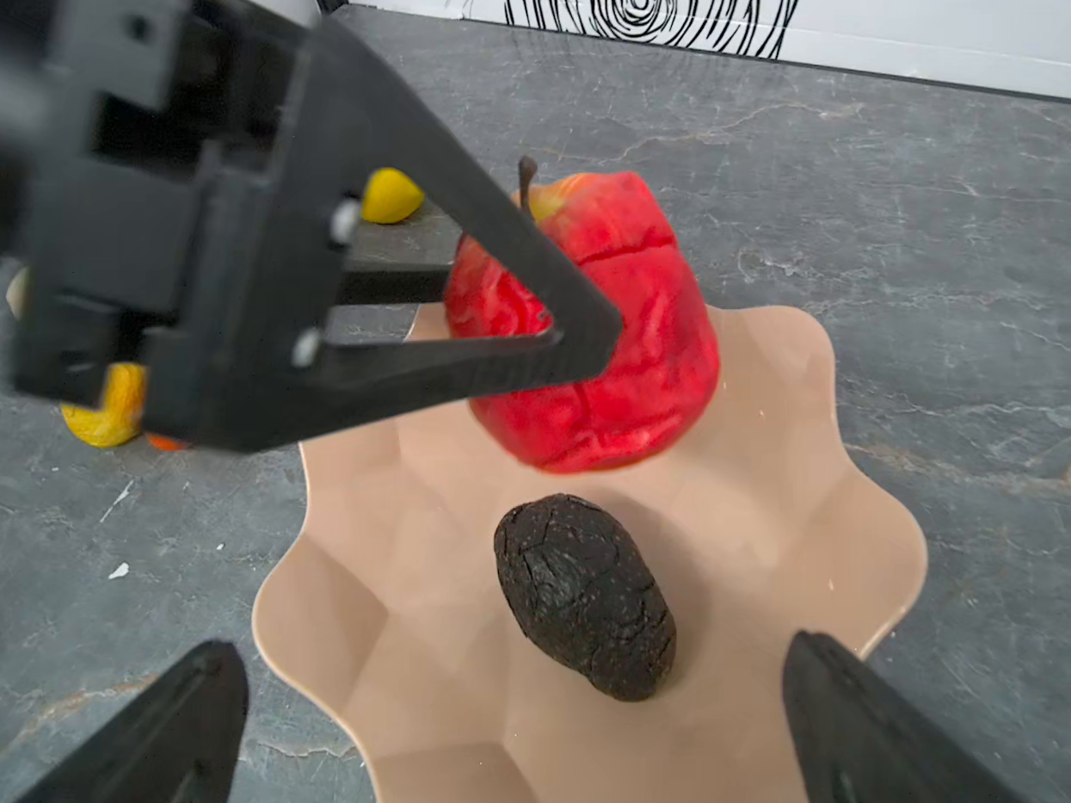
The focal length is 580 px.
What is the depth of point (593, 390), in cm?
13.6
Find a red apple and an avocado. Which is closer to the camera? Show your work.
Red apple: at (634, 359), depth ≈ 13.5 cm
Avocado: at (585, 596), depth ≈ 20.9 cm
Comparison: 13.5 < 20.9
Answer: red apple
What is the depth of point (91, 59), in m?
0.077
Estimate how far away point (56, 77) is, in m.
0.076
